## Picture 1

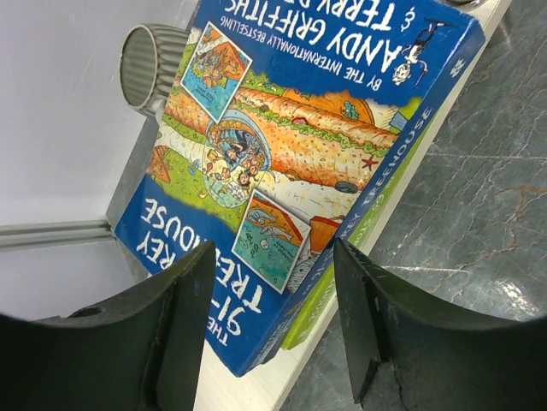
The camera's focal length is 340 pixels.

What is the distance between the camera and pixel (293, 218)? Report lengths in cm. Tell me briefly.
The z-distance from the camera to pixel (293, 218) is 15.6 cm.
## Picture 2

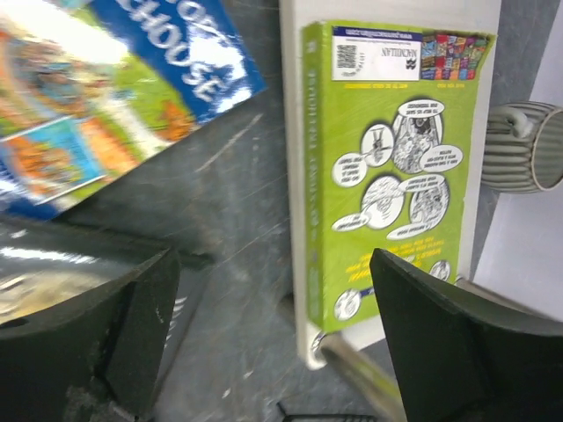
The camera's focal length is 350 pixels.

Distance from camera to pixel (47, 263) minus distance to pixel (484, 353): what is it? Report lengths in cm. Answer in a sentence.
From the camera, pixel (47, 263) is more distant than pixel (484, 353) by 11.8 cm.
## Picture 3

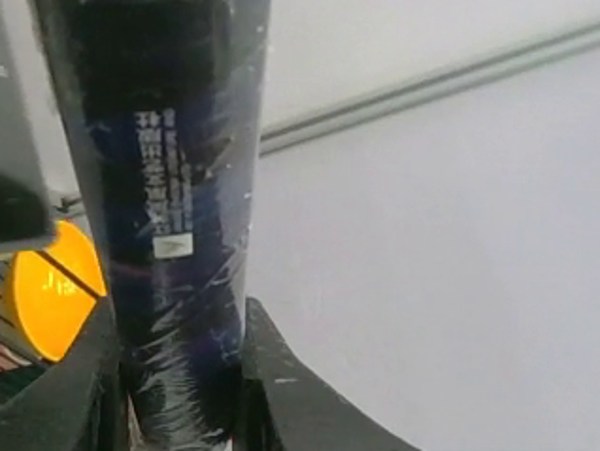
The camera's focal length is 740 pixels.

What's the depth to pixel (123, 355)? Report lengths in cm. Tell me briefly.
Pixel (123, 355) sits 10.4 cm from the camera.
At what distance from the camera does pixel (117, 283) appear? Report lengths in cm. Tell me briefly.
The camera's distance to pixel (117, 283) comes out to 8.7 cm.
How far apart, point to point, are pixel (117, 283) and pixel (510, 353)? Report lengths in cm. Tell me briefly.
Pixel (117, 283) and pixel (510, 353) are 79.8 cm apart.
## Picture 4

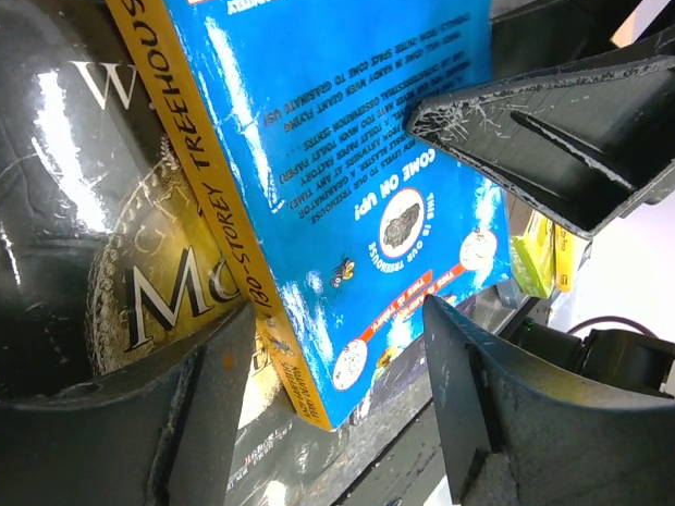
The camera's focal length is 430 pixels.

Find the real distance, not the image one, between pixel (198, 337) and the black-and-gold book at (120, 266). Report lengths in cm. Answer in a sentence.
The distance from pixel (198, 337) to the black-and-gold book at (120, 266) is 2.8 cm.
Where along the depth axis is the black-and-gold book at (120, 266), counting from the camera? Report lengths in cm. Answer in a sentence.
From the look of it, the black-and-gold book at (120, 266) is 10.9 cm from the camera.
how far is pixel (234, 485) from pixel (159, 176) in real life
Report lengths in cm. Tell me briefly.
Straight-line distance, pixel (159, 176) to pixel (234, 485): 12.1 cm.
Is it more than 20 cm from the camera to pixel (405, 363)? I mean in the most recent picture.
yes
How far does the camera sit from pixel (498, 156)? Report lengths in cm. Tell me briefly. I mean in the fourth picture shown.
The camera's distance to pixel (498, 156) comes out to 16.3 cm.
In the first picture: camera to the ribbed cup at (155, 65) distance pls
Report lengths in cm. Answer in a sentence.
In camera coordinates, the ribbed cup at (155, 65) has a depth of 32.7 cm.
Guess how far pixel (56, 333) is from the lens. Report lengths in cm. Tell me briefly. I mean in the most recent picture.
The distance between the lens and pixel (56, 333) is 9.9 cm.
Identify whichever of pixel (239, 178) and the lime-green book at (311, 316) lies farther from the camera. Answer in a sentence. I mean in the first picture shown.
Comparing the lime-green book at (311, 316) and pixel (239, 178), the more distant object is the lime-green book at (311, 316).
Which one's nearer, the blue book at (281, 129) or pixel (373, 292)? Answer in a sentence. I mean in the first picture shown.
The blue book at (281, 129) and pixel (373, 292) differ in depth, and the closer of them is pixel (373, 292).
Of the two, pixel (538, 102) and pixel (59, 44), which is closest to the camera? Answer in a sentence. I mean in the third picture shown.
Of pixel (538, 102) and pixel (59, 44), the shallower in depth is pixel (59, 44).
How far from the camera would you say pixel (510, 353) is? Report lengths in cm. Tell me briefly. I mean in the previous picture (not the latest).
The picture puts pixel (510, 353) at a depth of 83.5 cm.
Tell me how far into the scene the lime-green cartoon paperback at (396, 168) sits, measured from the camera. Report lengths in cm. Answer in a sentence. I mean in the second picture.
The distance between the lens and the lime-green cartoon paperback at (396, 168) is 23.1 cm.
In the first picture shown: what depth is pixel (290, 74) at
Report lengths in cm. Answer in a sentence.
Seen from the camera, pixel (290, 74) lies at a depth of 15.2 cm.
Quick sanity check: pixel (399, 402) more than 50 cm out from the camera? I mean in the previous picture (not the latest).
yes
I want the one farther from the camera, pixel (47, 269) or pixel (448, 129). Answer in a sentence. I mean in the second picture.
Between pixel (47, 269) and pixel (448, 129), the one lying at greater depth is pixel (448, 129).
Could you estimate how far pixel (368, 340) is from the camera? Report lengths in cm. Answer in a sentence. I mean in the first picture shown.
Seen from the camera, pixel (368, 340) lies at a depth of 9.3 cm.
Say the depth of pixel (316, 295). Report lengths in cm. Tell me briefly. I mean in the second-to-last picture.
Looking through the camera, pixel (316, 295) is about 92.0 cm away.
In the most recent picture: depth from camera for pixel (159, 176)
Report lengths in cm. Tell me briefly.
The depth at pixel (159, 176) is 11.4 cm.
